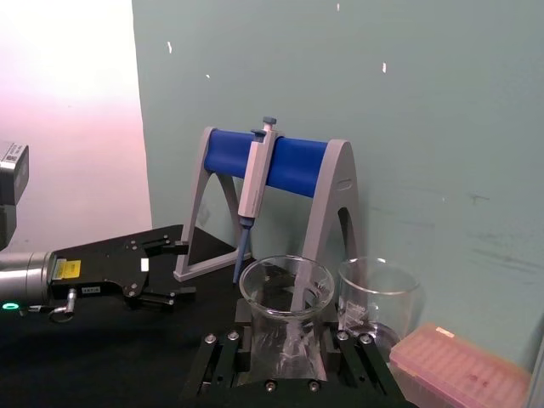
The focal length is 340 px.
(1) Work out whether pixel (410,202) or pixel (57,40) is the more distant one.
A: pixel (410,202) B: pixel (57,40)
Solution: B
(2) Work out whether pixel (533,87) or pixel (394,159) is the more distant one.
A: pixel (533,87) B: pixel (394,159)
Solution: B
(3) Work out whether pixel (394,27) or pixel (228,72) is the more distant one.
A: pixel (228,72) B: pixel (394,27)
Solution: A
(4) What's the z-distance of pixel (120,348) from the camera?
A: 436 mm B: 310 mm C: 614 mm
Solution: A
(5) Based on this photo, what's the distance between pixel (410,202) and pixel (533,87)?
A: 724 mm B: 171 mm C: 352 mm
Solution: B
